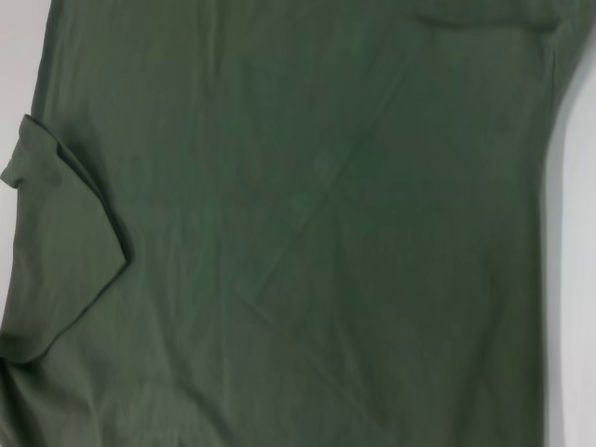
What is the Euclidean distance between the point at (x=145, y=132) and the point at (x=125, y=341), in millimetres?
Just about 158 millimetres.
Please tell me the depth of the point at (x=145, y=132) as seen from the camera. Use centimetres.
Around 43.7 centimetres.
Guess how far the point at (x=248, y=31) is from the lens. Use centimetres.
Estimated at 38.3 centimetres.
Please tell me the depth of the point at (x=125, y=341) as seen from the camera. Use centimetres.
I'd estimate 40.6 centimetres.
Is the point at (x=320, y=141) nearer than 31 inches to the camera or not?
Yep.
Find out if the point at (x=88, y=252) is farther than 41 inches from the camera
Nope.
